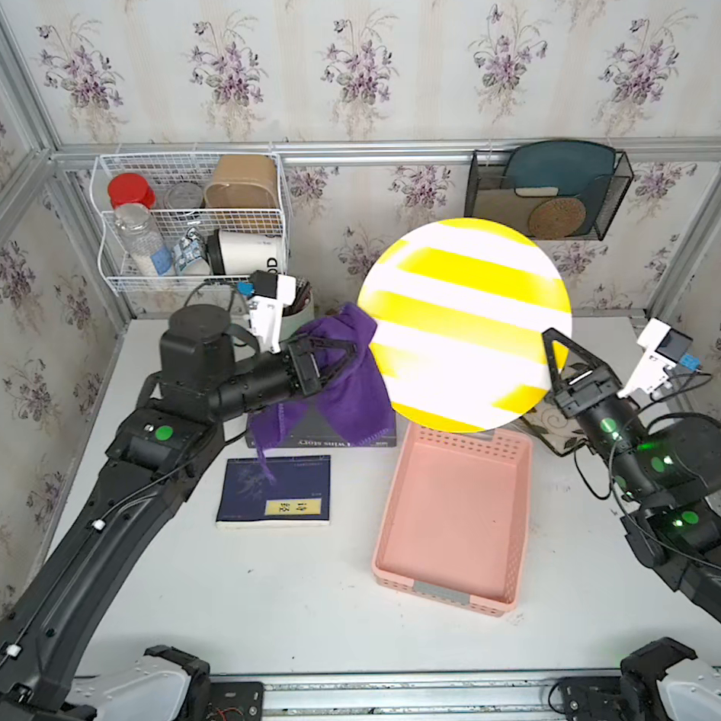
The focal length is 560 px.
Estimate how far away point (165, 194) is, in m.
0.950
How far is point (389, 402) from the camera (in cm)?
66.5
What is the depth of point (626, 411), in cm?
59.3
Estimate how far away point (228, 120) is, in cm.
95.2
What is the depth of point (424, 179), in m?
1.041
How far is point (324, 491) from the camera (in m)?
0.946
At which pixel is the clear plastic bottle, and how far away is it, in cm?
(138, 242), 93.3 cm
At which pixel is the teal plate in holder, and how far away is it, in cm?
(575, 168), 96.6 cm
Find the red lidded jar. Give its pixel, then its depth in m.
(124, 189), 0.937 m
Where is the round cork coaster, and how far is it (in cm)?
(553, 217), 98.8 cm
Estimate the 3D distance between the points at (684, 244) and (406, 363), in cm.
78.6
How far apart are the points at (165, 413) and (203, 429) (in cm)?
5.0
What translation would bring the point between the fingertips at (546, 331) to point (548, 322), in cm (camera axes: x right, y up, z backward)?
0.1, 1.0, 0.6
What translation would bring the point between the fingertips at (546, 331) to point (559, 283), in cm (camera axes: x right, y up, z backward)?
1.2, 5.4, 0.9
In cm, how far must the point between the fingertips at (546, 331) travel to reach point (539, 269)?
7.3
